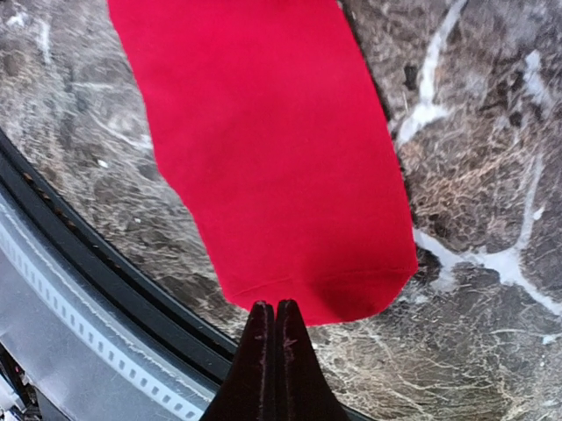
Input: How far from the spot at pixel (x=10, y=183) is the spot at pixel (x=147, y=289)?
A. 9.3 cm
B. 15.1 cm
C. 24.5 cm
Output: B
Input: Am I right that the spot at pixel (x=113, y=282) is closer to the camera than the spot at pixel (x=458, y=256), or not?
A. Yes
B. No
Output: B
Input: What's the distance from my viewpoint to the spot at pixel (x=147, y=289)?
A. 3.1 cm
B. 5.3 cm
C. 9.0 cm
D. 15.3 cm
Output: D
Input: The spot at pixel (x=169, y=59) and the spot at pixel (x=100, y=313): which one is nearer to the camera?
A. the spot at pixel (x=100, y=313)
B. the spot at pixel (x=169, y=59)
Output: B
